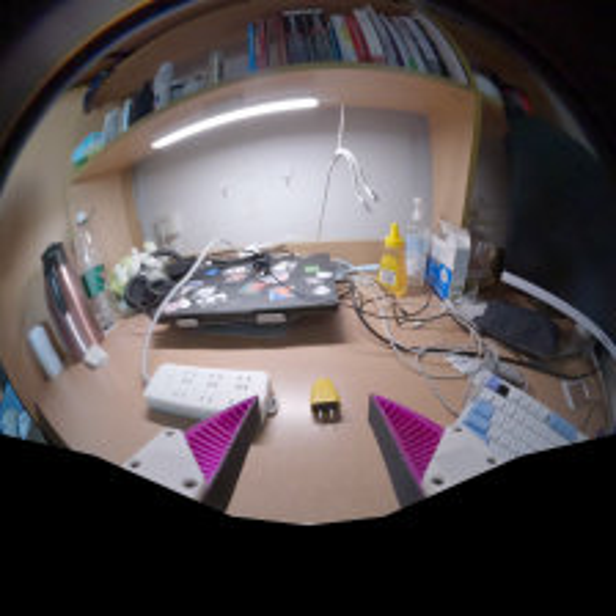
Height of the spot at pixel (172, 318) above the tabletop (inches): 2
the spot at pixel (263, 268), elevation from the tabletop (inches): 3
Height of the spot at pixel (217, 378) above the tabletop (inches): 1
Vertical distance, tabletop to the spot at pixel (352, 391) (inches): 0
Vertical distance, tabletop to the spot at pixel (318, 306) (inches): 2
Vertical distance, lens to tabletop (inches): 10
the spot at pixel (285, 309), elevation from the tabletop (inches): 2
